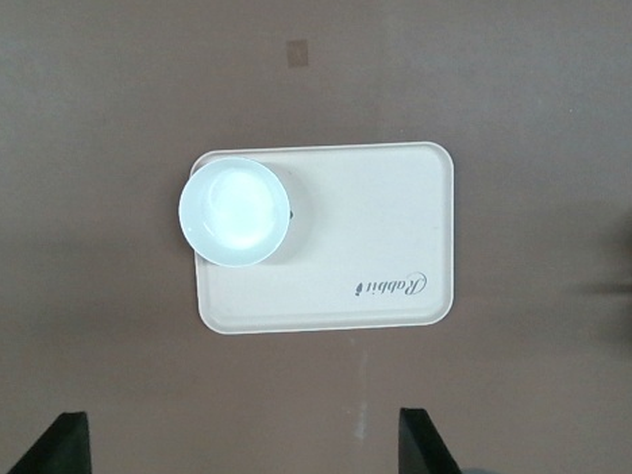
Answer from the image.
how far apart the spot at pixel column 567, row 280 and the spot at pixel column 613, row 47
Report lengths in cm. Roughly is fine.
28 cm.

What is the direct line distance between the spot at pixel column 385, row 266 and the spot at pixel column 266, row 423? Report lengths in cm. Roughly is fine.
25 cm.

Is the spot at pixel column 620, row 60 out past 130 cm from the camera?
Nope.

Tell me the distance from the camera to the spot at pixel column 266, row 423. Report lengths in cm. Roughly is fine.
66 cm.

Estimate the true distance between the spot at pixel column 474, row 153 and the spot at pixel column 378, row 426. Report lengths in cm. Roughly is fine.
36 cm.

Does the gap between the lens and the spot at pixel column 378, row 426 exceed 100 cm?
Nope.

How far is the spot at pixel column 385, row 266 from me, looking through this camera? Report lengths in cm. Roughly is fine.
64 cm.

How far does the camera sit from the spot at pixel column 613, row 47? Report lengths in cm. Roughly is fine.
61 cm.

